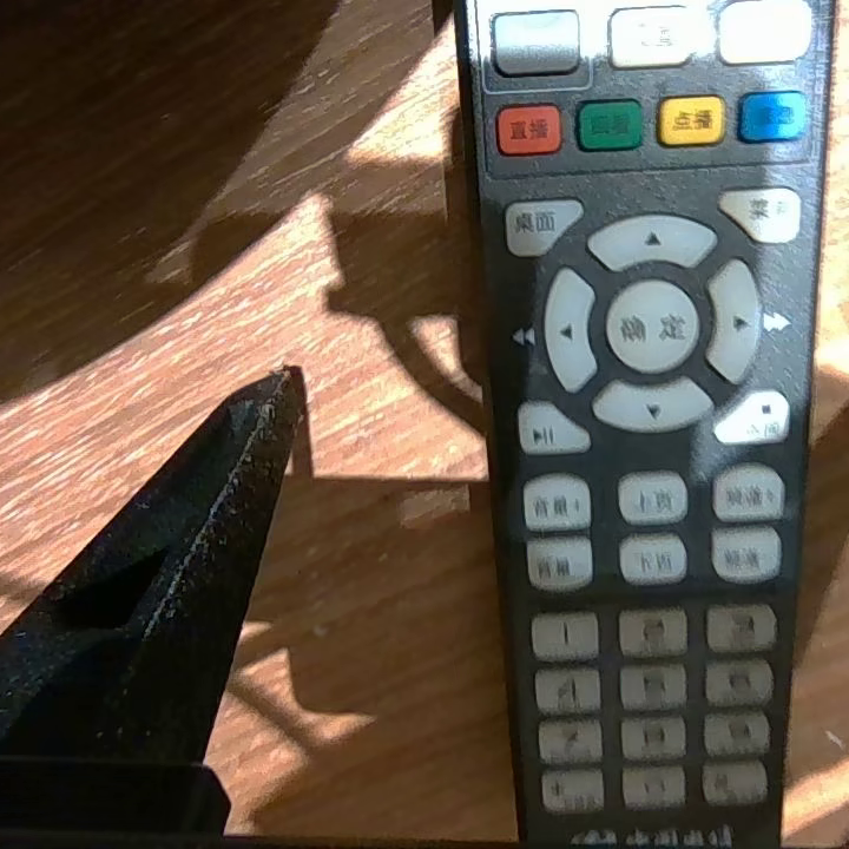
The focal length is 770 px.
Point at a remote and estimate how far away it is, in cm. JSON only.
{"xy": [646, 104], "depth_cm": 9.7}
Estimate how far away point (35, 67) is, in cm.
11.1
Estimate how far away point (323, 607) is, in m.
0.141
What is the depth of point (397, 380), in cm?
12.7
